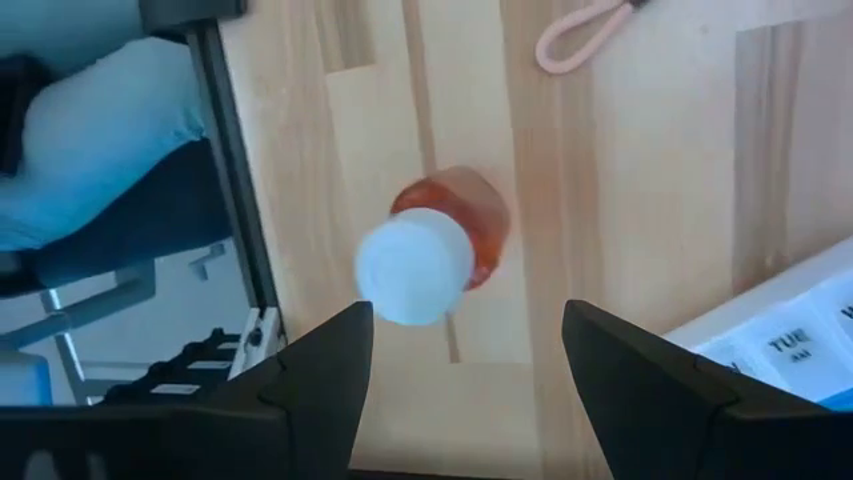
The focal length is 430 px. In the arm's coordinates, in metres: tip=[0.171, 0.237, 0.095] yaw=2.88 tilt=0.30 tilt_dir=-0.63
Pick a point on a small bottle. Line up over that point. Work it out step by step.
Small bottle: at (428, 258)
Going straight down, the gripper lands at: (510, 228)
Gap right in the image ≈ -0.015 m
Gap up in the image ≈ 0.010 m (measured in the arm's xy plane; from this camera angle, the point appears below the landing spot)
Image right, in the arm's axes = (cos(yaw), sin(yaw)) = (cos(2.88), sin(2.88)) = (-0.966, 0.259)
Image up, in the arm's axes = (-sin(yaw), cos(yaw)) = (-0.259, -0.966)
Move = gap right * image right + gap up * image up = -0.015 * (-0.966, 0.259) + 0.010 * (-0.259, -0.966) = (0.012, -0.014) m
Target = tip + move = (0.171, 0.237) + (0.012, -0.014) = (0.183, 0.223) m
Length of the move = sqrt(0.012^2 + (-0.014)^2) = 0.018 m
Lined up to begin with (within 0.02 m)? 0.018 < 0.02, so yes
